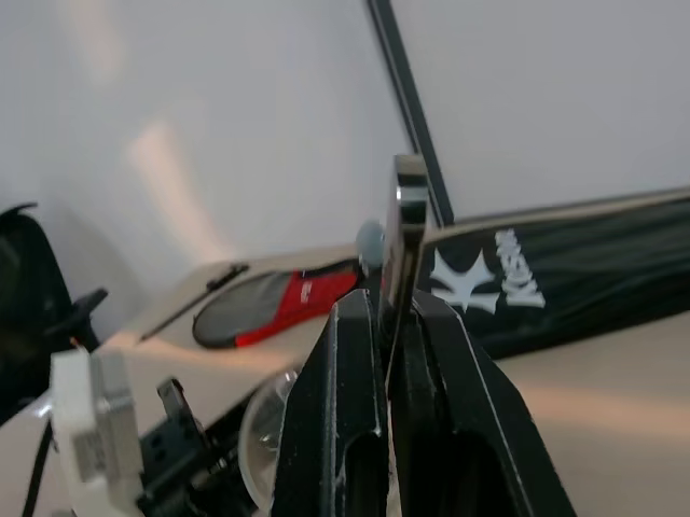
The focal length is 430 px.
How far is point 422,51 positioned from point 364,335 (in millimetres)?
760

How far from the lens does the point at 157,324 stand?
75.3 cm

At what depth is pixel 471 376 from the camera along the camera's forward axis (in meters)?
0.064

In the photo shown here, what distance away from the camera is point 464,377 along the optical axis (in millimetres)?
64

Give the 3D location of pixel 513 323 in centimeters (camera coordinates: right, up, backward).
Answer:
(15.4, -6.0, -37.6)

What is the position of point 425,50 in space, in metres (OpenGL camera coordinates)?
(0.143, 0.353, -0.718)

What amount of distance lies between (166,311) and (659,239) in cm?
75.0

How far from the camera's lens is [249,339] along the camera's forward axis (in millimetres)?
565

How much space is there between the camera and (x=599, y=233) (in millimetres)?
436

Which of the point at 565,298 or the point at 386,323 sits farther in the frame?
the point at 565,298

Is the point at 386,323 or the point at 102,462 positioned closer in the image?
the point at 386,323

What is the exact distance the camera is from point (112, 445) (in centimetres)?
15.9

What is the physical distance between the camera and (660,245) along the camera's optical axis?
0.377 m

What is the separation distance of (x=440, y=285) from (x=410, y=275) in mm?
420

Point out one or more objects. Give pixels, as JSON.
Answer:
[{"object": "spoon", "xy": [405, 231]}]

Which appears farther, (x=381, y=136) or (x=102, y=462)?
(x=381, y=136)

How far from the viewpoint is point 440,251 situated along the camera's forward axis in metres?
0.537

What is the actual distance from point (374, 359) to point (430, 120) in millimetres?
772
